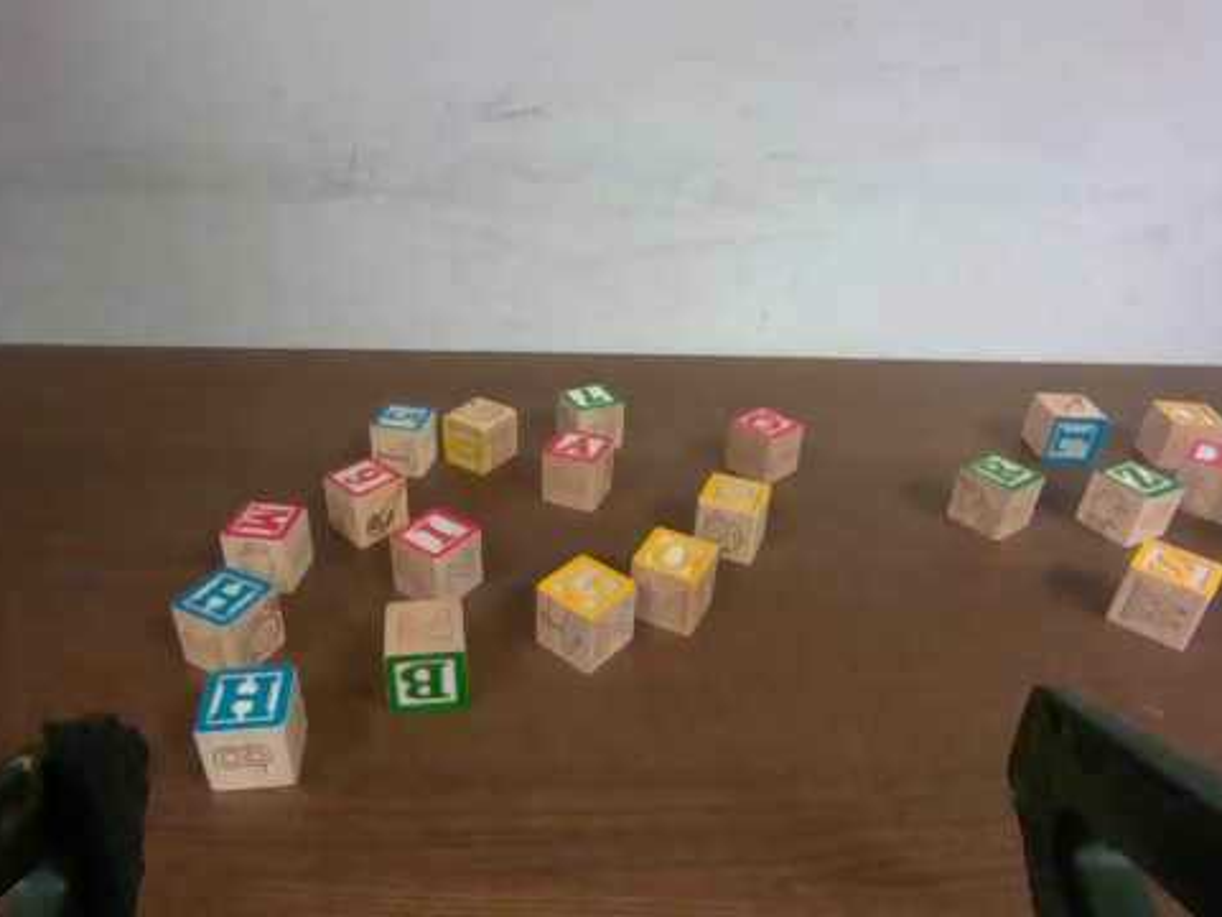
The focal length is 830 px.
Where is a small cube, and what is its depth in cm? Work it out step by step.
Location: (1172, 582)
Edge pixels: (1147, 634), (1186, 551)
Size in pixels = √((1186 - 1147)² + (634 - 551)²) = 92 px
Real size ≈ 4.0 cm
Depth = focal length × real size / size in pixels = 830 × 4.0 / 92 = 36.1 cm
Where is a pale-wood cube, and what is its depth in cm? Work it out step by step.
Location: (367, 510)
Edge pixels: (363, 459), (370, 543)
Size in pixels = √((370 - 363)² + (543 - 459)²) = 84 px
Real size ≈ 4.2 cm
Depth = focal length × real size / size in pixels = 830 × 4.2 / 84 = 41.5 cm
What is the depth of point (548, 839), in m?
0.274
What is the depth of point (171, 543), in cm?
41.3
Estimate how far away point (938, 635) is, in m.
0.362
